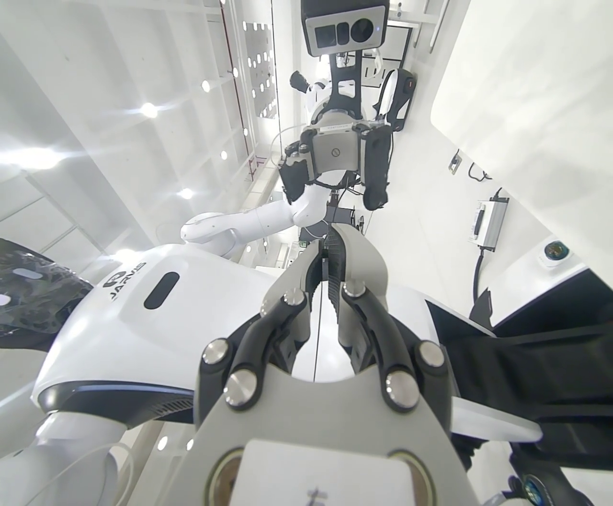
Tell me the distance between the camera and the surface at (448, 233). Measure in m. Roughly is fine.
1.6
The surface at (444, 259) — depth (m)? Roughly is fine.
1.6
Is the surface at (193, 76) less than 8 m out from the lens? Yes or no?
yes
